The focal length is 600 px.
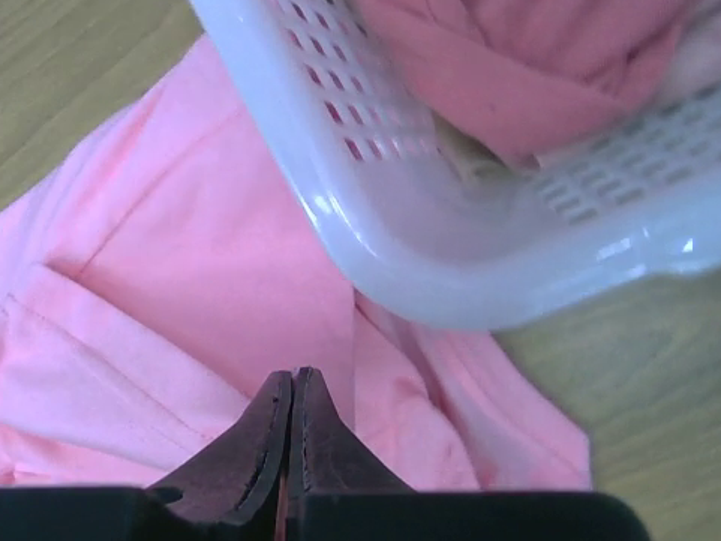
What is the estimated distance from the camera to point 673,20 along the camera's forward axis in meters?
0.165

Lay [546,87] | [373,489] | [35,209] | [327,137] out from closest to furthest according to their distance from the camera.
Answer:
[373,489]
[327,137]
[546,87]
[35,209]

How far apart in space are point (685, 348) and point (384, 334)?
10.9 centimetres

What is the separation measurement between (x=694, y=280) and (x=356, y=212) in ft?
0.491

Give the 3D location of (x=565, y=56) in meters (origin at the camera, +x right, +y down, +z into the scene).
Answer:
(0.055, -0.058, 0.168)

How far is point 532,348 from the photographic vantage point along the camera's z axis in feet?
0.754

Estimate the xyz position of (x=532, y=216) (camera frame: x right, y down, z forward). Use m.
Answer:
(0.042, -0.013, 0.151)

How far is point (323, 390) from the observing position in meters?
0.125

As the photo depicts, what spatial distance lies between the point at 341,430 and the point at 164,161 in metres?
0.173

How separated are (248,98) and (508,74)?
7.1cm

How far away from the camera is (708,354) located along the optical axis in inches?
8.62

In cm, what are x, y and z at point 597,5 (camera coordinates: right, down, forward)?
(6.2, -7.0, 16.4)

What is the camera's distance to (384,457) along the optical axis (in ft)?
0.736

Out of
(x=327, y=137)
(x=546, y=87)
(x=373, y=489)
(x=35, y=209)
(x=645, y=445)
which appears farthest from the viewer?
(x=35, y=209)

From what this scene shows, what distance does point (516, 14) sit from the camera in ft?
0.548

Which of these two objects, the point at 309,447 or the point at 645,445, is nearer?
the point at 309,447

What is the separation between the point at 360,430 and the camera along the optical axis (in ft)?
0.747

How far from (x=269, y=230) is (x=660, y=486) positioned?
7.02 inches

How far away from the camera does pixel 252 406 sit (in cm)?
11.2

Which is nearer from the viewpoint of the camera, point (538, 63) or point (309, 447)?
point (309, 447)

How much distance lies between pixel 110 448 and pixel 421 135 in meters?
0.183

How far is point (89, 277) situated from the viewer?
0.810 ft

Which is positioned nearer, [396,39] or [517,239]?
[517,239]
